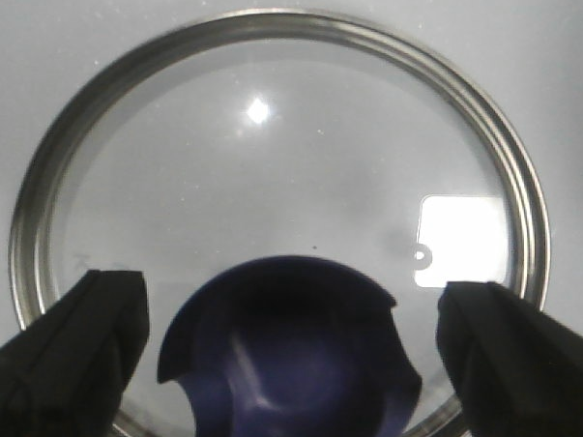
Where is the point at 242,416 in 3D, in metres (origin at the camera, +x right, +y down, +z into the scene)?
(-0.012, 0.047, 0.117)

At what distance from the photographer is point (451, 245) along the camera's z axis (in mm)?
166

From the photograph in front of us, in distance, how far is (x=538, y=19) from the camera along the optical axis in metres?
0.14

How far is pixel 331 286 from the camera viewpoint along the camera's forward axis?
11.0 centimetres

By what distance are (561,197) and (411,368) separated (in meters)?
0.09

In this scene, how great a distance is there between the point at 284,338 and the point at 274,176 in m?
0.06

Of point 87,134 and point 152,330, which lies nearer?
point 87,134

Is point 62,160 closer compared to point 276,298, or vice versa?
point 276,298

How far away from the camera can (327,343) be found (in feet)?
0.38

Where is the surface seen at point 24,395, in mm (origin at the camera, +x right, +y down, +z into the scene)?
(-38, 25, 69)

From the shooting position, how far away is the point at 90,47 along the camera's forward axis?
144mm

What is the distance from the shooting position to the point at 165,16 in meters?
0.14

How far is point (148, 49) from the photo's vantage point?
0.14 metres

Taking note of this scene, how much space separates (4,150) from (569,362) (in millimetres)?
161

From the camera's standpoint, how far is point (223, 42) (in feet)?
0.47

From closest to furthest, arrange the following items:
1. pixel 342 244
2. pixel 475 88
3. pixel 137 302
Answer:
1. pixel 137 302
2. pixel 475 88
3. pixel 342 244

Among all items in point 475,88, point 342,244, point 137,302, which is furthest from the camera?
point 342,244

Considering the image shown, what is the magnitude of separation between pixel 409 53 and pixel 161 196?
0.09 m

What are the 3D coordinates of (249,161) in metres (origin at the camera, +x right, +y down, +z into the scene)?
(-0.014, -0.019, 0.155)

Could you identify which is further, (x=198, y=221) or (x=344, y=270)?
(x=198, y=221)

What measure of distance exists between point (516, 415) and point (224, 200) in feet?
0.36

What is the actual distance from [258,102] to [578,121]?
104 millimetres

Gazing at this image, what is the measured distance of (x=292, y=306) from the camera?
0.11 m
